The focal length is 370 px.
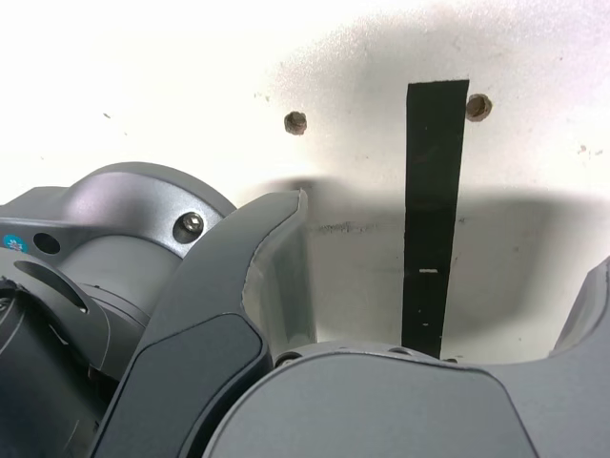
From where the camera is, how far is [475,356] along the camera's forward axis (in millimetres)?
194

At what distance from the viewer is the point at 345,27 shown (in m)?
0.120

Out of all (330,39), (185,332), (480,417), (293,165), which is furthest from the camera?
(293,165)

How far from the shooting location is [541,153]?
13.3 centimetres

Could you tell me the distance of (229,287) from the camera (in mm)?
82

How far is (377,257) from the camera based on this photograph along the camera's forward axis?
16.8 centimetres

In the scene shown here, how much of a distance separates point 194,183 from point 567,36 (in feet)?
0.457

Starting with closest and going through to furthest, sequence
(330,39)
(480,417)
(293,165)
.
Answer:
(480,417)
(330,39)
(293,165)

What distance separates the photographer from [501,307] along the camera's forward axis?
0.173m

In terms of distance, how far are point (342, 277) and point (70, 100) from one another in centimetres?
13.8

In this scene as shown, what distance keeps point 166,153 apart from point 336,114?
7.3cm

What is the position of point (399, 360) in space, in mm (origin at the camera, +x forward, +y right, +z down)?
(60, 16, 21)

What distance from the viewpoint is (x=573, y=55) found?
0.115 meters

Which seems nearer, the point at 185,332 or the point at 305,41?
the point at 185,332

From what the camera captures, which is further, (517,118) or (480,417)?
(517,118)

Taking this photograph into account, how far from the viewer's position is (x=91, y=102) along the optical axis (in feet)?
0.484

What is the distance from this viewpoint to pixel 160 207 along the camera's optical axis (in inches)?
5.95

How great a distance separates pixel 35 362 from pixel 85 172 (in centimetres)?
10.2

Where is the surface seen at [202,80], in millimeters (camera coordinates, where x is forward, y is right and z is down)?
(136, -37, -55)

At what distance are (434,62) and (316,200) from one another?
0.067 meters

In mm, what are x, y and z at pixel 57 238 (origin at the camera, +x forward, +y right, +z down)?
(151, -100, 3)

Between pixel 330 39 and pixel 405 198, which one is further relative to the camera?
pixel 405 198

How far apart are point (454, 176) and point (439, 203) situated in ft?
0.041
